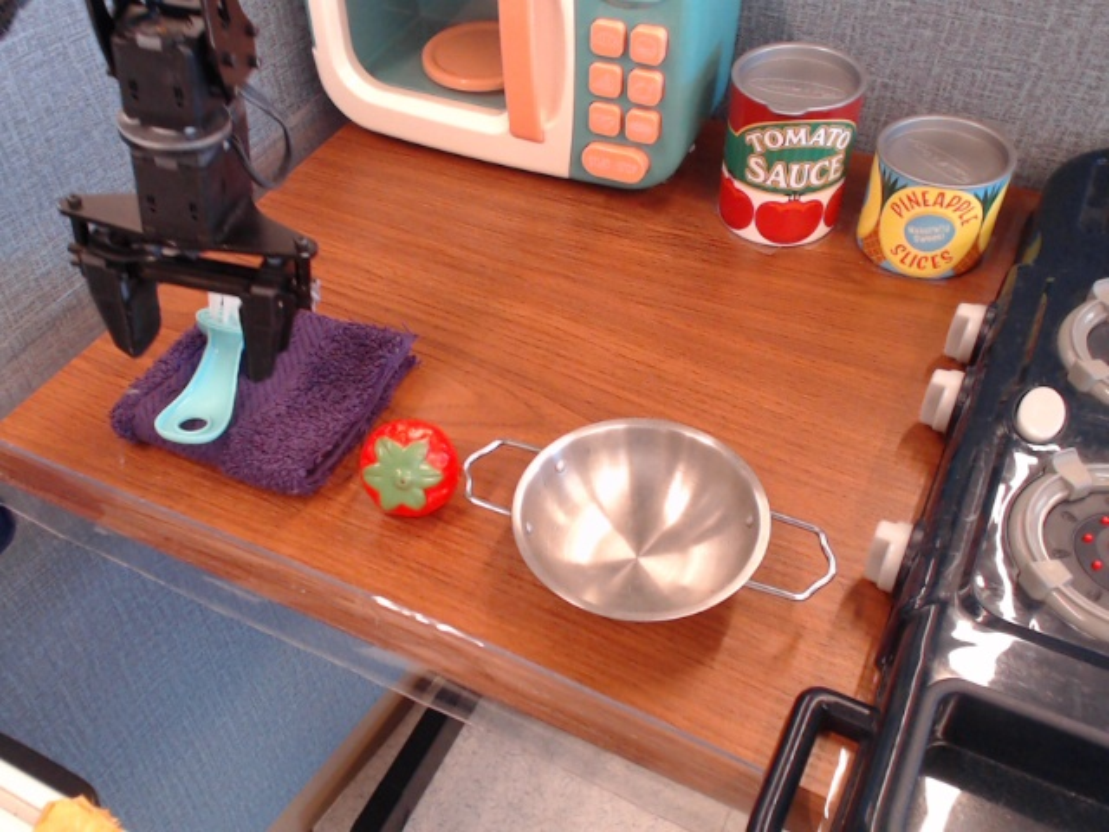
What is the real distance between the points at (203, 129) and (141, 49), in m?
0.033
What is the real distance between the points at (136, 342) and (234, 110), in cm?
11.2
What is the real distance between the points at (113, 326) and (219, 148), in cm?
10.2
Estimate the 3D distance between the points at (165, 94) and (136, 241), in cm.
8.5
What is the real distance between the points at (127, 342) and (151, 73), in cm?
12.5
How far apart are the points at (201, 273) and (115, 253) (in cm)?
3.6
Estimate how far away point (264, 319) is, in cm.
42.4
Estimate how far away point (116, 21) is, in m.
0.370
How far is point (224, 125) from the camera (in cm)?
38.7
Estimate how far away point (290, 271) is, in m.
0.427
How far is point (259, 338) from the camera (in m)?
0.431
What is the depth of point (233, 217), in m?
0.423
